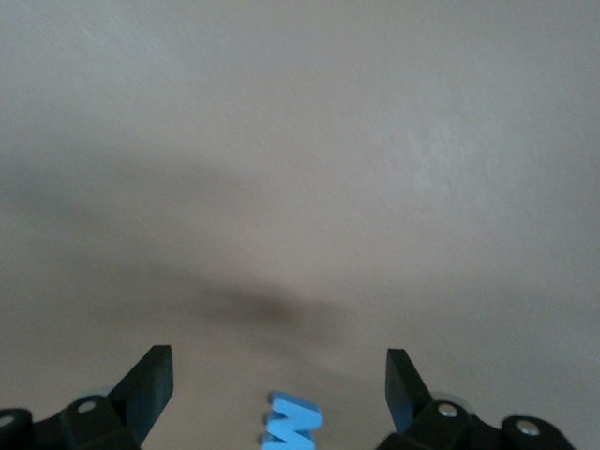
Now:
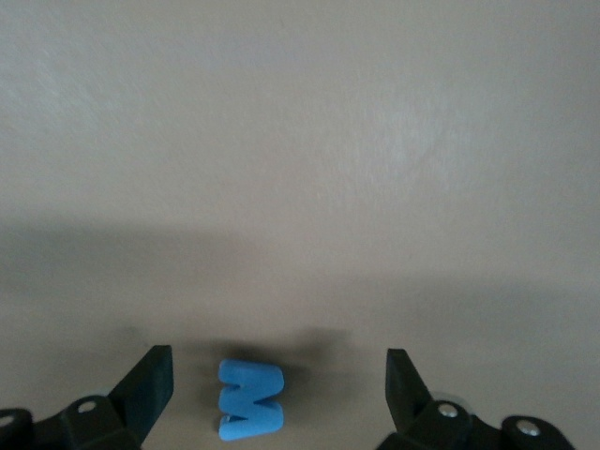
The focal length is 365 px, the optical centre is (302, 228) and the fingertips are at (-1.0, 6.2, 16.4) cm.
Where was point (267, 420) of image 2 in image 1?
[302, 445]
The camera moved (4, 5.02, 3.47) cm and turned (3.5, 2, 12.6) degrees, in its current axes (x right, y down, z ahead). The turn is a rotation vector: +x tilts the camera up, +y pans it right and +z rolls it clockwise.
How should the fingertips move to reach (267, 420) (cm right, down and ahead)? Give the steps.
Match in image 1: (302, 445)
Lens distortion: small
Without the rotation = (302, 445) rotated by (-3.5, -2, -12.6) degrees = (341, 472)
Shift in x = 341 − 267 = 74 px
Pixels from centre = 341 − 302 = 39 px
Depth = (focal length × move right − pixels from centre × move ahead) ÷ shift = (365 × 4 − 39 × 3.47) ÷ 74 = (1460 − 135.33) ÷ 74 = 1324.67 ÷ 74 = 17.9 cm
Right of the camera = (x − centre x) × depth ÷ focal length = (267 − 302) × 17.9 ÷ 365 = -1.7 cm
Down from the camera = (y − centre y) × depth ÷ focal length = (420 − 228) × 17.9 ÷ 365 = 9.4 cm
From the fingertips = (right, down, depth) − fingertips = (-1.7, 9.4, 17.9) − (-1.0, 6.2, 16.4) = (-0.7, 3.2, 1.5) cm
Would the fingertips close on that exact spot? no
